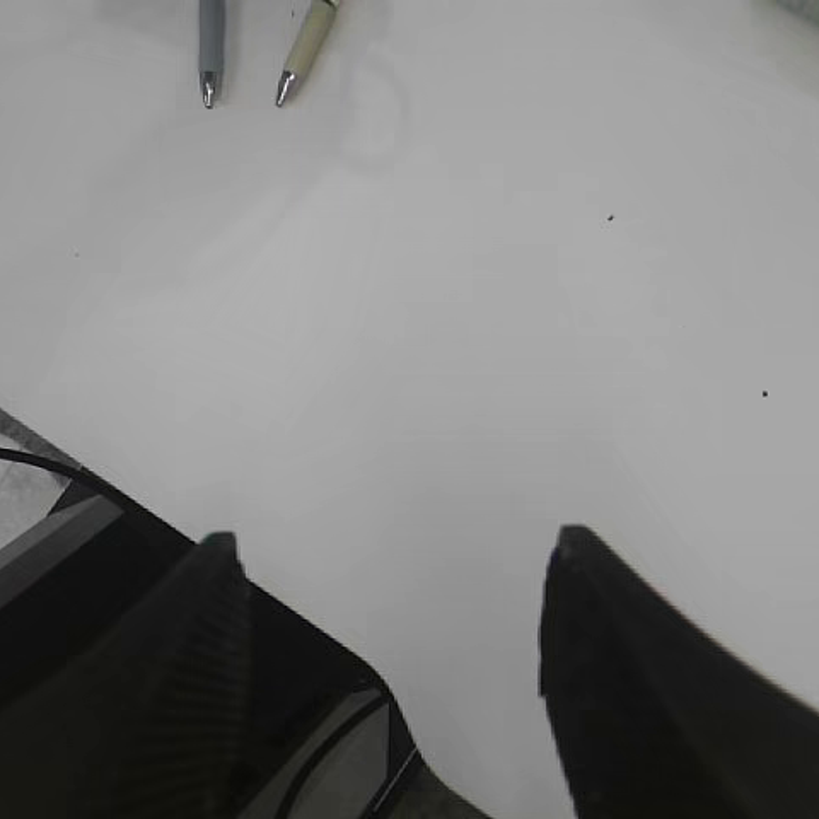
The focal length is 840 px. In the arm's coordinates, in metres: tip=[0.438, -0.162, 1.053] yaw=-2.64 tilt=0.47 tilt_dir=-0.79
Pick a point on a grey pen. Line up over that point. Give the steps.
Grey pen: pixel (210, 58)
Going straight down, the gripper lands at: (457, 443)
Error right in the image ≈ -0.122 m
Error up in the image ≈ 0.190 m
Image right, in the arm's axes = (cos(yaw), sin(yaw)) = (cos(-2.64), sin(-2.64)) = (-0.877, -0.481)
Image up, in the arm's axes = (-sin(yaw), cos(yaw)) = (0.481, -0.877)
Move = error right · image right + error up · image up = -0.122 · (-0.877, -0.481) + 0.190 · (0.481, -0.877) = (0.198, -0.108) m
Target = tip + move = (0.438, -0.162) + (0.198, -0.108) = (0.636, -0.270) m
Distance to move = √(0.198² + (-0.108)²) = 0.226 m
Lined up before moving (within 0.02 m)? 0.226 ≥ 0.02, so no
